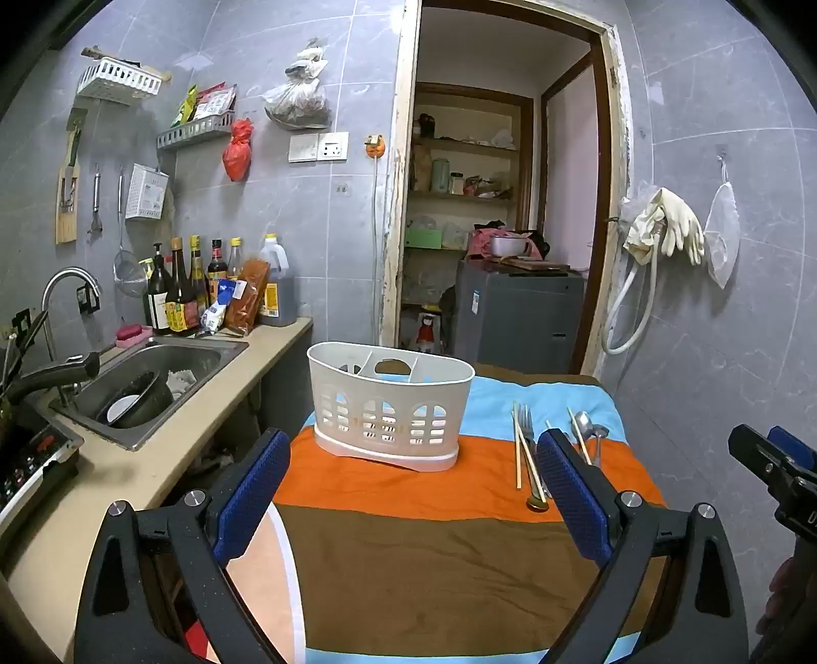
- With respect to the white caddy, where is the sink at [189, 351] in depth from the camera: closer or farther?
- Farther.
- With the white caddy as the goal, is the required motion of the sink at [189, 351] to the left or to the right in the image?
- Right.
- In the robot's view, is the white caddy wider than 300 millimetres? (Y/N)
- N.
